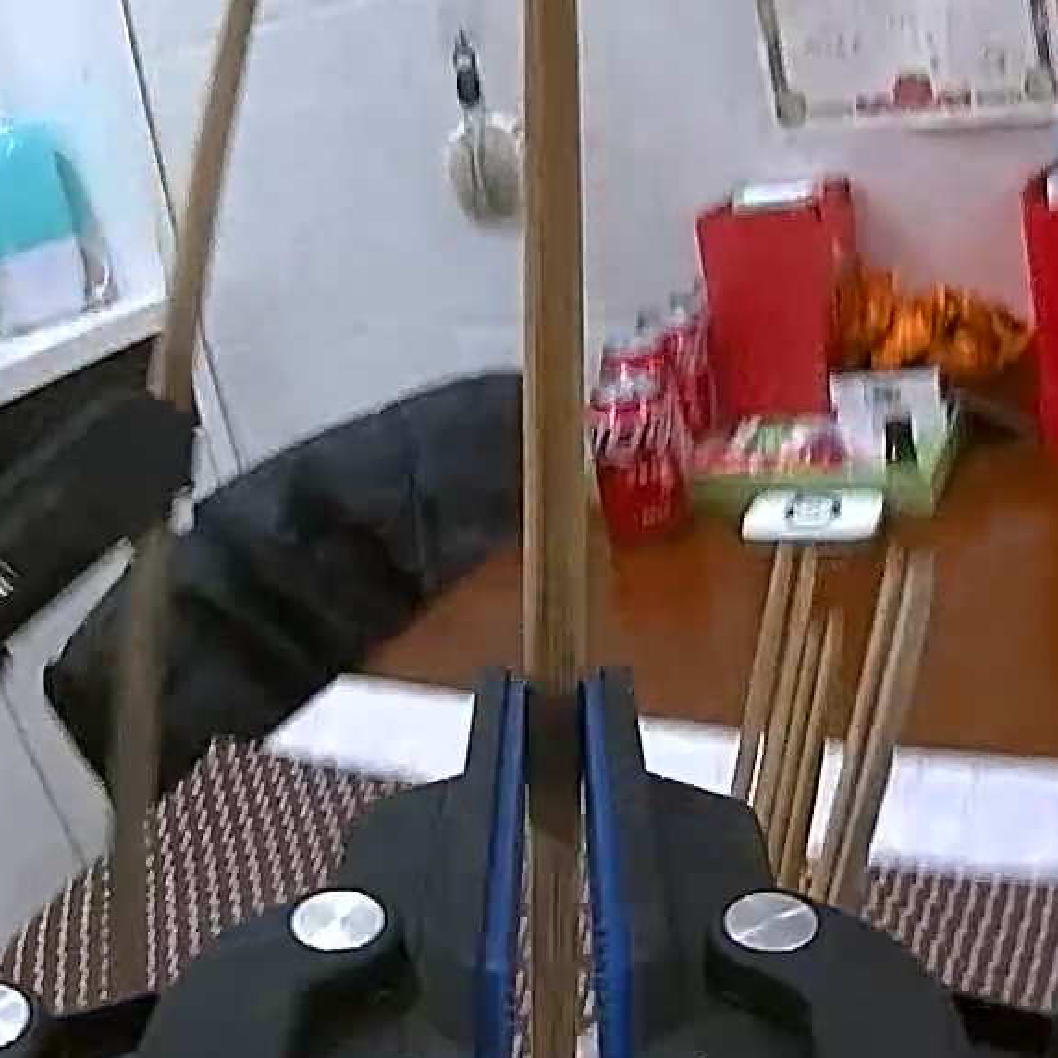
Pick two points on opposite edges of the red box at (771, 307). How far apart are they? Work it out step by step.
True span ≈ 11.5 cm
Edges: (704, 309), (839, 305)
Span in the image = √((839 - 704)² + (309 - 305)²) = 135 px
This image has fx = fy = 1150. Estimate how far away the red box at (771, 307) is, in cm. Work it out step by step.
Depth = focal length · true span / span in the image = 1150 · 11.5 / 135 = 98.0 cm
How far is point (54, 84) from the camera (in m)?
1.427
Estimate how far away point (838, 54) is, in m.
0.980
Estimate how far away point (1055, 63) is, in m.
0.888
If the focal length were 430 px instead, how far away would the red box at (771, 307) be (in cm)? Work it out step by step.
Depth = focal length · true span / span in the image = 430 · 11.5 / 135 = 36.6 cm
